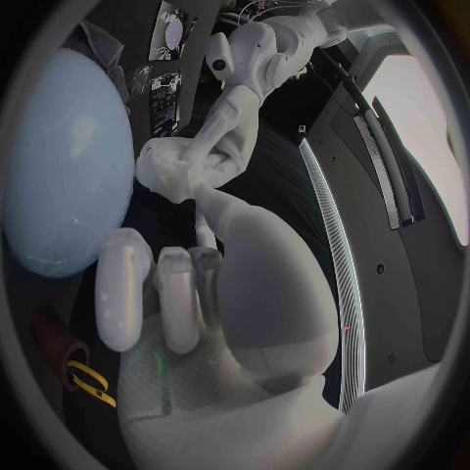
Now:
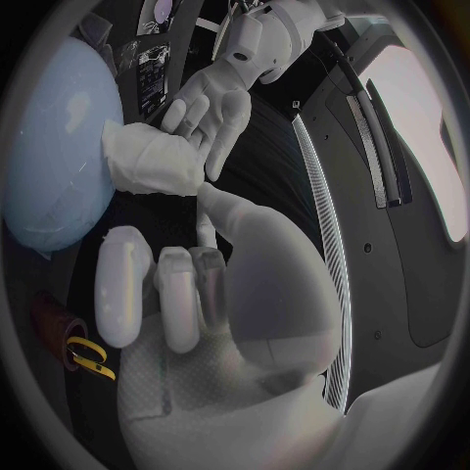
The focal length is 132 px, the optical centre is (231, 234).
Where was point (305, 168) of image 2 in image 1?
[314, 192]
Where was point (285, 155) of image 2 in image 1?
[294, 180]
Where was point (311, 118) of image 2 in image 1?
[318, 142]
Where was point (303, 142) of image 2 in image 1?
[310, 166]
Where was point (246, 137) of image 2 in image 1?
[255, 164]
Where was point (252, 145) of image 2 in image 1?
[261, 171]
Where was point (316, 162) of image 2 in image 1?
[324, 184]
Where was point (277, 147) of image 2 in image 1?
[286, 172]
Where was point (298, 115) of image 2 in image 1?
[304, 139]
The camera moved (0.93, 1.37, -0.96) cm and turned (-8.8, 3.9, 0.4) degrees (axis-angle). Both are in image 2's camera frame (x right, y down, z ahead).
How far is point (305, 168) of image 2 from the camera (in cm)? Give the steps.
Match in image 1: (314, 192)
Lens distortion: too large to triangulate
Estimated depth ≈ 174.3 cm
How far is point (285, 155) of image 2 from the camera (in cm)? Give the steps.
Match in image 1: (294, 180)
Lens distortion: too large to triangulate
Estimated depth ≈ 152.0 cm
